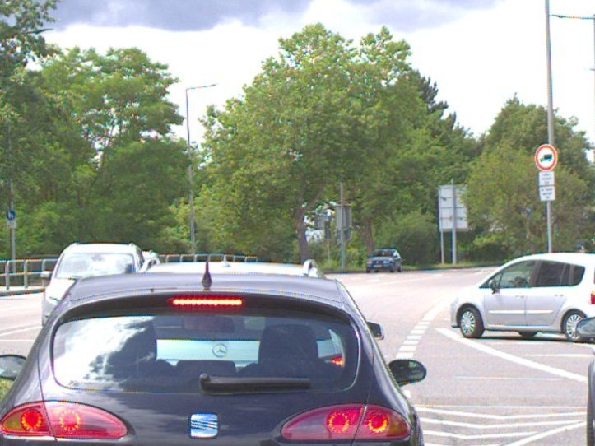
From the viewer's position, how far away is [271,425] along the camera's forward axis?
1016 cm

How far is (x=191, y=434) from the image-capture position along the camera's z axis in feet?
33.3

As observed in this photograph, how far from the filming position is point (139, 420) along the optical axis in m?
10.3

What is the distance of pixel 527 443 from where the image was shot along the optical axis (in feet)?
76.9
